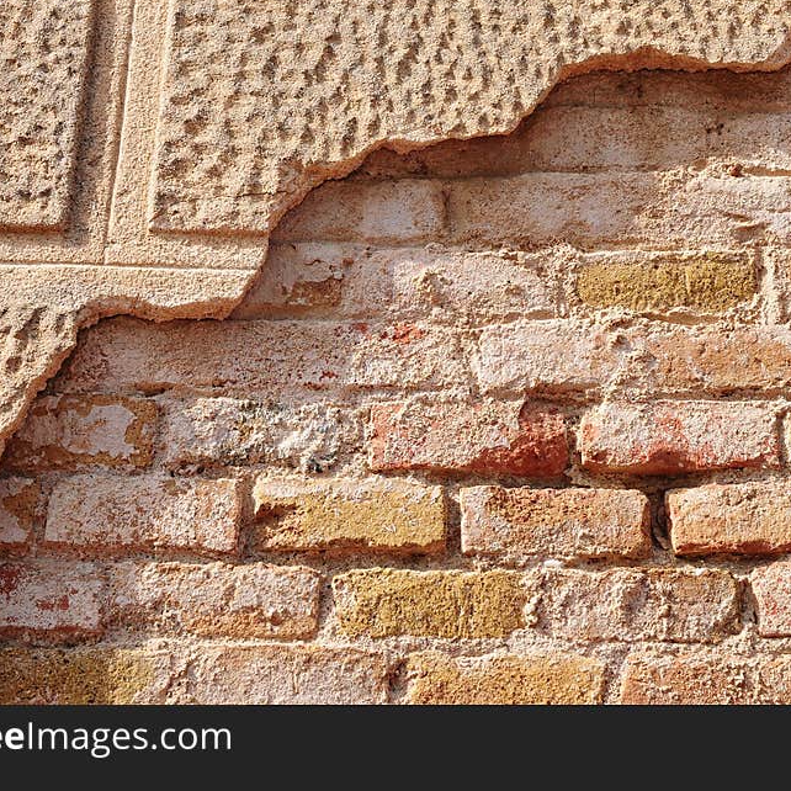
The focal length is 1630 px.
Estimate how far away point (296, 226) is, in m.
2.236
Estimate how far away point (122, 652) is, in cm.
203.9
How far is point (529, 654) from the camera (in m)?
2.033
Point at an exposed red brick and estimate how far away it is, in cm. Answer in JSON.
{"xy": [728, 679], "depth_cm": 201.5}
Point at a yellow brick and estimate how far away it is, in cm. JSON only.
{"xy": [504, 679], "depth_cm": 202.4}
